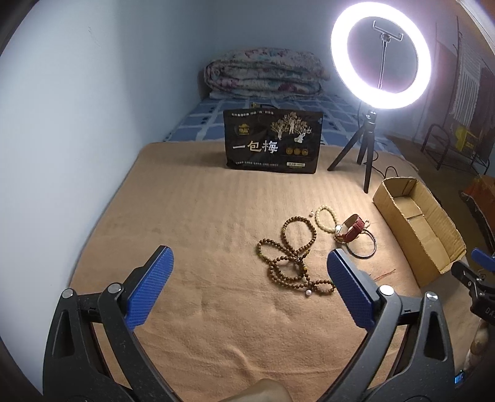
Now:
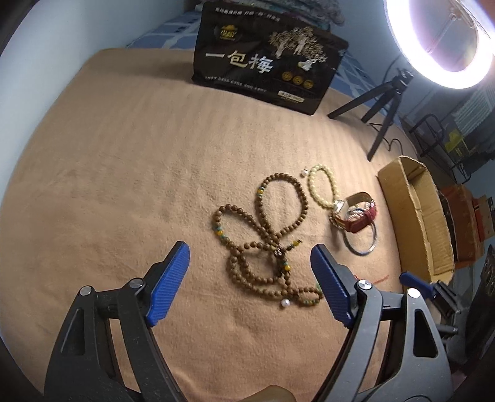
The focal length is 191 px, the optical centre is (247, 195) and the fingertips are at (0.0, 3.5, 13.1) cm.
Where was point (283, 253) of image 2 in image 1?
[301, 259]
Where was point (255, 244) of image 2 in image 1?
[283, 257]
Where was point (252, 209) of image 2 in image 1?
[280, 240]
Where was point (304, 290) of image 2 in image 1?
[319, 282]
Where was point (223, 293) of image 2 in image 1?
[266, 289]
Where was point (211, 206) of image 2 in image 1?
[254, 241]
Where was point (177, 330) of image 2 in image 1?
[237, 315]
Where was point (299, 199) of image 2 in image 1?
[309, 230]
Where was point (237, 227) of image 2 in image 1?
[271, 251]
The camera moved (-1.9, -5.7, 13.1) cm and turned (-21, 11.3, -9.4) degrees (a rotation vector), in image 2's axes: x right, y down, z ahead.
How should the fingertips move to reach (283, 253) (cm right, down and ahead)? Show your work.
Match in image 1: (301, 259)
Lens distortion: too large to triangulate
Depth ≈ 18.4 cm
Right of the camera ≈ 3.6 cm
Down from the camera ≈ 5.9 cm
Offset = (right, down, depth) - fingertips = (3.6, 5.9, 18.4) - (0.0, 3.5, 13.1) = (3.6, 2.4, 5.3) cm
Between the fingers? no
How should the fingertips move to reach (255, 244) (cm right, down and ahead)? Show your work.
Match in image 1: (283, 257)
Lens distortion: too large to triangulate
Depth ≈ 18.4 cm
Right of the camera = (x - centre x) * depth / focal length = (255 - 247) * 18.4 / 191 = 0.8 cm
Down from the camera = (y - centre y) * depth / focal length = (244 - 195) * 18.4 / 191 = 4.7 cm
Offset = (right, down, depth) - fingertips = (0.8, 4.7, 18.4) - (0.0, 3.5, 13.1) = (0.8, 1.2, 5.3) cm
Between the fingers? no
